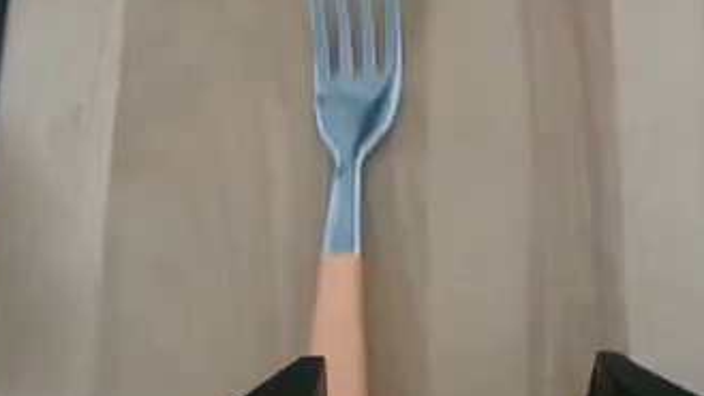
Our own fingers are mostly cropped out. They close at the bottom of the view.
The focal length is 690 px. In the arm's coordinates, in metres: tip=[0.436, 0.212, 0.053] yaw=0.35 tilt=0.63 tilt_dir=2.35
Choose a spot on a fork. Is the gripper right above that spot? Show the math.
Fork: at (345, 198)
Spot straight below the gripper: (503, 388)
Error right in the picture ~ -0.038 m
Error up in the picture ~ 0.048 m
Picture right, in the arm's axes = (cos(yaw), sin(yaw)) = (cos(0.35), sin(0.35)) = (0.939, 0.343)
Picture up, in the arm's axes = (-sin(yaw), cos(yaw)) = (-0.343, 0.939)
Move = error right * picture right + error up * picture up = -0.038 * (0.939, 0.343) + 0.048 * (-0.343, 0.939) = (-0.052, 0.032) m
Target = tip + move = (0.436, 0.212) + (-0.052, 0.032) = (0.384, 0.244) m
Distance to move = sqrt((-0.052)**2 + 0.032**2) = 0.061 m
Lined up (within 0.02 m)? 0.061 >= 0.02, so no
